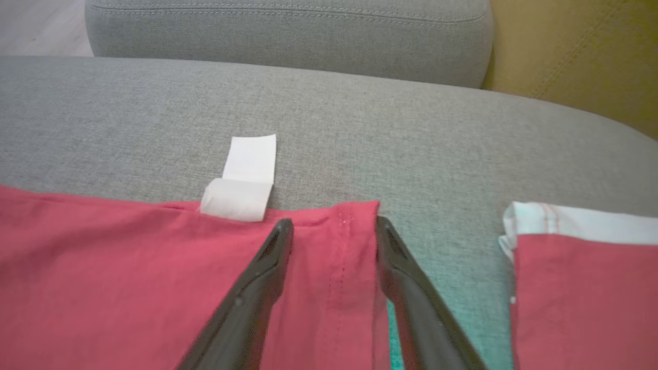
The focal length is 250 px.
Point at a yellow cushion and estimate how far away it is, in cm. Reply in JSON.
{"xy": [580, 51], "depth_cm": 24.2}
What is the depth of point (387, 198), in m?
0.127
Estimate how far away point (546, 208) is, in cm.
10.3
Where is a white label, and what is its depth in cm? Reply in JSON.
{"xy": [247, 179], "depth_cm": 12.7}
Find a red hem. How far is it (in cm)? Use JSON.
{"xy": [339, 257], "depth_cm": 10.4}
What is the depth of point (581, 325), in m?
0.090
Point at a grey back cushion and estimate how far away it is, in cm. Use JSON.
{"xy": [288, 31], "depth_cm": 29.0}
